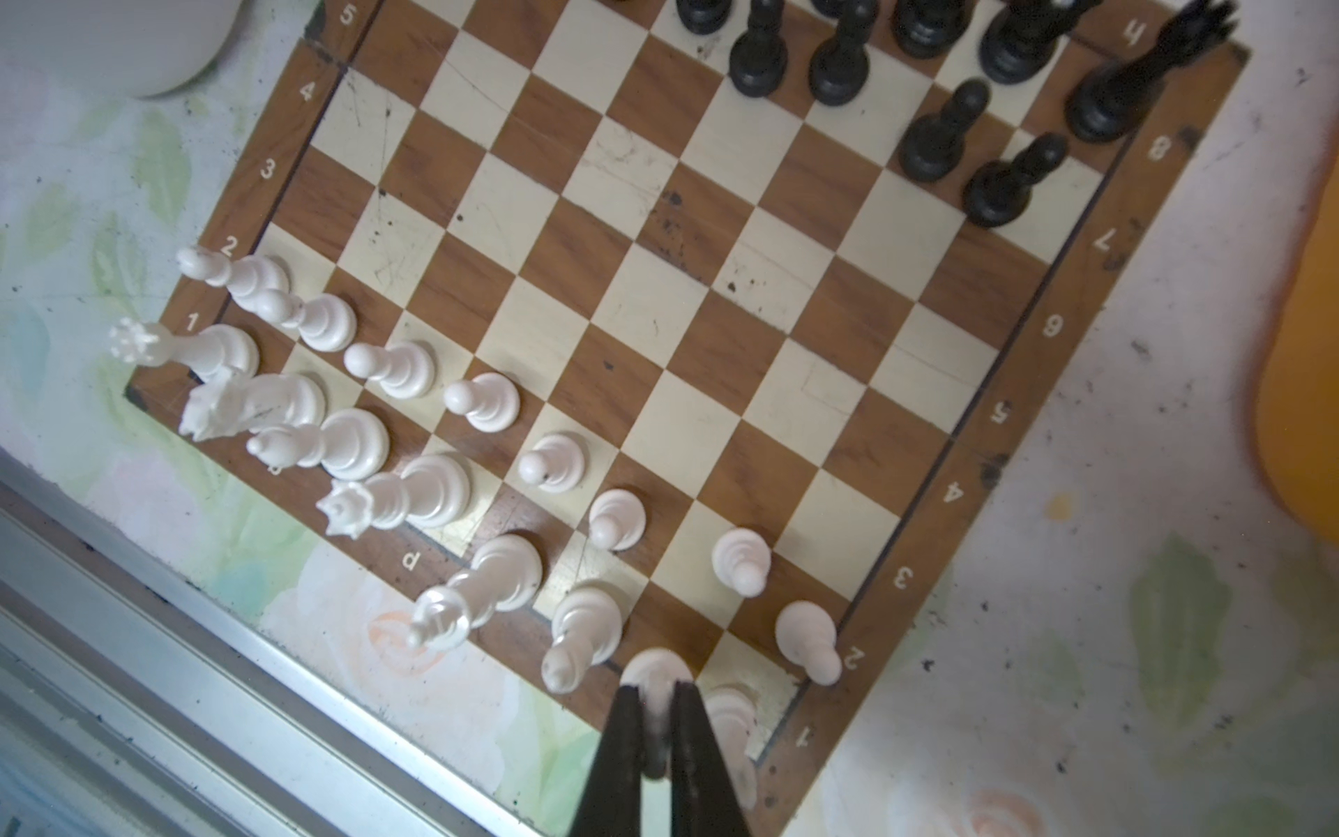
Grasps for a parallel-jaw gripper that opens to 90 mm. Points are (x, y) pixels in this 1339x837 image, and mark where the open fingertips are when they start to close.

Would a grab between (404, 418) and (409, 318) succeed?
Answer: Yes

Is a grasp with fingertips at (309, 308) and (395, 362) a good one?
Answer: No

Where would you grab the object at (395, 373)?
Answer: [[394, 416], [410, 324]]

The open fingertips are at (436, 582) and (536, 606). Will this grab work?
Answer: Yes

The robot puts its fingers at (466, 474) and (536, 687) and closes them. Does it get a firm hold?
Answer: No

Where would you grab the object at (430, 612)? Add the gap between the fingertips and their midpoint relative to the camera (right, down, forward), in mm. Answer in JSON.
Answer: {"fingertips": [[480, 517], [499, 651]], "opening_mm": 33, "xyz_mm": [-44, 34, 122]}

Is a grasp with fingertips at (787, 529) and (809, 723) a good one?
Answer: No

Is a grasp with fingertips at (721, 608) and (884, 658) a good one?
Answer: No

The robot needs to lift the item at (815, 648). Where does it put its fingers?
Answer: [[752, 672], [866, 603]]

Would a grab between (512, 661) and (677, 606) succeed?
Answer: No

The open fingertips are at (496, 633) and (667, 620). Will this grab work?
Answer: No

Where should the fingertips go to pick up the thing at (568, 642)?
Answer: [[546, 703], [626, 553]]

